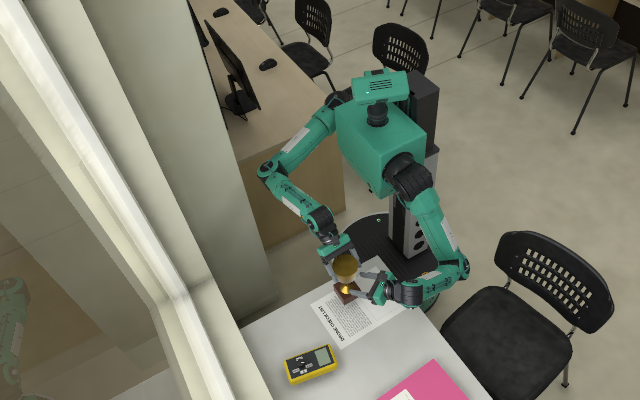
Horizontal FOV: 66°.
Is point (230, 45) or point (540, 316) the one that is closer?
point (540, 316)

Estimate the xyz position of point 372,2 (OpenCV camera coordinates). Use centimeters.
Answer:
(50.1, -188.5, 472.5)

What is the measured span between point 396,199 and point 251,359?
101.3cm

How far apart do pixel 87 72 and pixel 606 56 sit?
3.111 m

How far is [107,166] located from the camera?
49.29 inches

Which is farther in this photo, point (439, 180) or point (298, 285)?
point (439, 180)

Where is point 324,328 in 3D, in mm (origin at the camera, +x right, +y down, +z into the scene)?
(16, 458, 1764)

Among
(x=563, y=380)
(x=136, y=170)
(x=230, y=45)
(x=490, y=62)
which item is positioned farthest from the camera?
(x=490, y=62)

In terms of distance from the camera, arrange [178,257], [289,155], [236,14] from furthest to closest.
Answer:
[236,14], [289,155], [178,257]

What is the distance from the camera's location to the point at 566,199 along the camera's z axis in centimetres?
297.5

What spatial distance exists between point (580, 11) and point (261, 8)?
2156mm

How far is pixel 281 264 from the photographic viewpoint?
286.3 centimetres

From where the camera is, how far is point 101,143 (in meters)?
1.204

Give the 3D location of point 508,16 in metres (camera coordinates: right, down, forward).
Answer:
(1.339, -1.303, 3.516)

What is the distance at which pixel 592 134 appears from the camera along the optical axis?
10.853 ft

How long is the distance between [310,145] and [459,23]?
9.903 feet

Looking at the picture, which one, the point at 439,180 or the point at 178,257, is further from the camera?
the point at 439,180

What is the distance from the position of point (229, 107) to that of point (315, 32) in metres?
1.062

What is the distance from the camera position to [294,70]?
2.818 metres

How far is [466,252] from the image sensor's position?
9.179 feet

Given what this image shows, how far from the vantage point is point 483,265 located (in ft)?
8.964

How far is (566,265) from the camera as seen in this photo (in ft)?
5.967

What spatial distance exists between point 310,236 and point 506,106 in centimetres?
176.7
